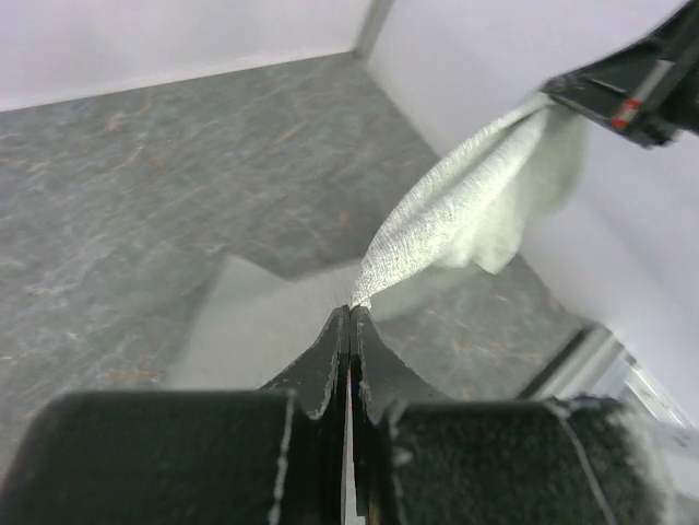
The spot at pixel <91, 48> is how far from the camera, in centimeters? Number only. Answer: 57.7
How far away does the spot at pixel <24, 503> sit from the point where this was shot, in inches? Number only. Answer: 1.2
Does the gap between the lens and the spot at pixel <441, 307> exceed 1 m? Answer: nope
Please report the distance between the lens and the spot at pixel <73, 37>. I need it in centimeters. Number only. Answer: 55.3
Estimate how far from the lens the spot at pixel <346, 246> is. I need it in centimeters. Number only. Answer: 64.9
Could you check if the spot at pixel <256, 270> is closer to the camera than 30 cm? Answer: nope
